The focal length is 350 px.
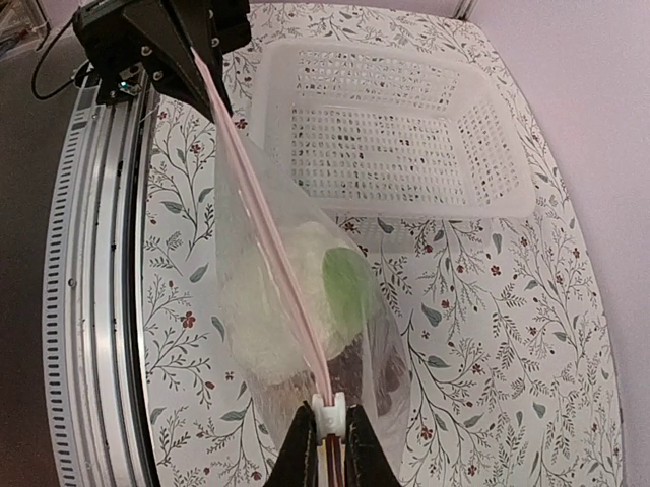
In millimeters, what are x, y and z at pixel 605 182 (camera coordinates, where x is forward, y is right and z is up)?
(454, 480, 102)

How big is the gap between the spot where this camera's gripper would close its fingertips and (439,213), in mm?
292

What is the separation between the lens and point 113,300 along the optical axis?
36.8cm

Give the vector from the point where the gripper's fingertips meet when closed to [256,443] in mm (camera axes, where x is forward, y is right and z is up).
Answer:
(242, -79, -174)

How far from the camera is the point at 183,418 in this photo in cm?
33.3

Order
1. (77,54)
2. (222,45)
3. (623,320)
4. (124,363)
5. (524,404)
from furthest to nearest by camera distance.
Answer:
1. (77,54)
2. (623,320)
3. (524,404)
4. (124,363)
5. (222,45)

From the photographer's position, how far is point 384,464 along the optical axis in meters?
0.062

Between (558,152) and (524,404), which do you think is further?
(558,152)

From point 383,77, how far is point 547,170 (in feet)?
1.163

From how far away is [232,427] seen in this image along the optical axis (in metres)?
0.338

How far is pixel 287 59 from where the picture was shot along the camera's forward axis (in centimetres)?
42.9

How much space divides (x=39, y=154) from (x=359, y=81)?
1.731 feet

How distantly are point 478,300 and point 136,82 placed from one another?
24.65 inches

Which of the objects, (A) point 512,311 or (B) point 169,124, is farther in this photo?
(B) point 169,124

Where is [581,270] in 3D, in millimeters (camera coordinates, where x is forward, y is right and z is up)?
(481, 437, -50)

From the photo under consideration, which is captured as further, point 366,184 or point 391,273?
point 366,184

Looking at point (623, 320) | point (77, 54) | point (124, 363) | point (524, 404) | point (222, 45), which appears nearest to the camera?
point (222, 45)

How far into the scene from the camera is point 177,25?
13.8cm

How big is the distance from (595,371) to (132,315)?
0.688m

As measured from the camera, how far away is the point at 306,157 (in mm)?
470

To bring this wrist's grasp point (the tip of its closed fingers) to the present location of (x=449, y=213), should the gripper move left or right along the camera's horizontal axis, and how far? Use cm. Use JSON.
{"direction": "right", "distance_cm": 12.9}

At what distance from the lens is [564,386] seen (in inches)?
15.94

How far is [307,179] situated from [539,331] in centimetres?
40.2

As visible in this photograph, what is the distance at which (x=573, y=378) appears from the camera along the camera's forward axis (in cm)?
41.0

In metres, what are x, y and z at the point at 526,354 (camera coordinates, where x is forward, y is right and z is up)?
(0.415, 0.283, -0.160)

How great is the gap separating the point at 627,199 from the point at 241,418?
25.56 inches

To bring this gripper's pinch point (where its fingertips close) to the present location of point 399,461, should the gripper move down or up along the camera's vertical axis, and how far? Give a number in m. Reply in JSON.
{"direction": "down", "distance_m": 0.206}
